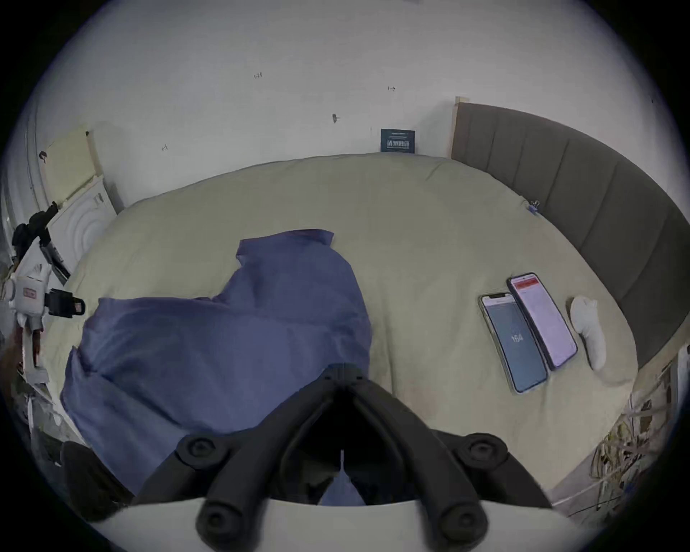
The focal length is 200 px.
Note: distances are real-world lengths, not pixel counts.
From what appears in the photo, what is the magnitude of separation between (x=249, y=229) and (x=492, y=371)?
0.468m

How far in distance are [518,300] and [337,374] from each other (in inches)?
11.67

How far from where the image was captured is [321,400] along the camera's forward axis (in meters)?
0.074

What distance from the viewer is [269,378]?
169 mm

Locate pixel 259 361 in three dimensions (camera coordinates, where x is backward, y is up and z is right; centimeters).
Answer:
(-17.8, -8.3, -8.4)

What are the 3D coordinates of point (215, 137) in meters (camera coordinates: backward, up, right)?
(-0.734, 0.698, -0.655)

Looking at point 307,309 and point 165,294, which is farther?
point 165,294

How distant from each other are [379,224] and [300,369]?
29.1 cm

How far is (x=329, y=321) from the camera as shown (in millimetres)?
209

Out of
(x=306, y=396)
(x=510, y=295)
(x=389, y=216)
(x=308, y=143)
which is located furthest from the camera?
(x=308, y=143)

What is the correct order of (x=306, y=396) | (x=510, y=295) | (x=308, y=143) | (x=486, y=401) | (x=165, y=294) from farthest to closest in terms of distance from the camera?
(x=308, y=143), (x=165, y=294), (x=510, y=295), (x=486, y=401), (x=306, y=396)

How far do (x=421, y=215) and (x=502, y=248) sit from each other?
177 mm

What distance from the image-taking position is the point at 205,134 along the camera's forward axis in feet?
2.331

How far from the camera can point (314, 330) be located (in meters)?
0.200

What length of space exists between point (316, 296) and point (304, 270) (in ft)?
0.147

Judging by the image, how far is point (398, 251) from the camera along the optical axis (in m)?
0.316

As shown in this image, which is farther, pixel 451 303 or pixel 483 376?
pixel 451 303

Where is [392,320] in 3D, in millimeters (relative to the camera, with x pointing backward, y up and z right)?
(-234, -52, 57)

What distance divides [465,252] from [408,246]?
102 mm

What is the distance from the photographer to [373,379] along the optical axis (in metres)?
0.188

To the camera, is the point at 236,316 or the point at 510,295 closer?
the point at 236,316

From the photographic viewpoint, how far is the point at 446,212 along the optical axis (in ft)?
1.292

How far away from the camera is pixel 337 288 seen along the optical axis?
0.782 ft
